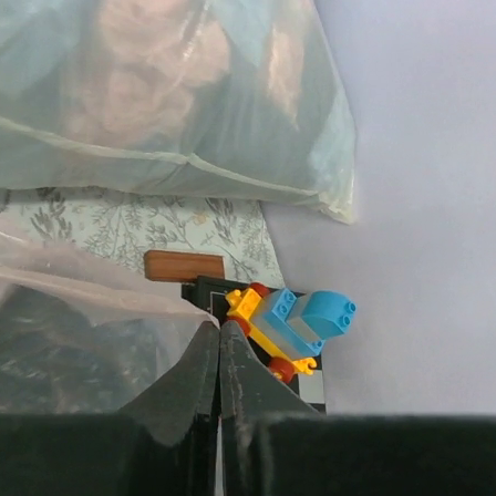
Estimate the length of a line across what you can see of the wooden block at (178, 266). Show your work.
Actual size ≈ 8.8 cm
Edge pixels: (145, 266), (223, 266)
Size in pixels = 223 - 145 = 78 px
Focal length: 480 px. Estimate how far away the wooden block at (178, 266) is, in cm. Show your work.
Depth = focal length × actual size / size in pixels = 480 × 8.8 / 78 = 54.2 cm
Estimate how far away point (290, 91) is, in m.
0.383
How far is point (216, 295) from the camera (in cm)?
48.8
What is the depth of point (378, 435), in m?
0.032
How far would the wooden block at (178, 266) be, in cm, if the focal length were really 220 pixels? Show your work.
Depth = focal length × actual size / size in pixels = 220 × 8.8 / 78 = 24.8 cm
